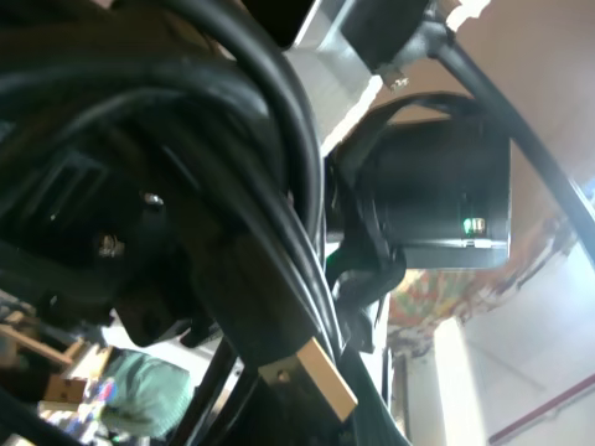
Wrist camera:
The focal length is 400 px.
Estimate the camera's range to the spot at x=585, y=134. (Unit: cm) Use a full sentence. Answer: The range from the camera to the spot at x=585, y=134 is 74.7 cm.
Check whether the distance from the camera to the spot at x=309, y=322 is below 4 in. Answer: yes
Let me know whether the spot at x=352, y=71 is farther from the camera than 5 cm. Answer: yes
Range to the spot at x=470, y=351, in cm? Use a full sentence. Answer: Looking through the camera, the spot at x=470, y=351 is about 303.3 cm away.
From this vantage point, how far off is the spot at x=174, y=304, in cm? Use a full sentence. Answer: The estimated depth of the spot at x=174, y=304 from the camera is 11.4 cm.
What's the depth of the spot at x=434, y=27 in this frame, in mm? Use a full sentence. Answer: The spot at x=434, y=27 appears at a camera distance of 94 mm.
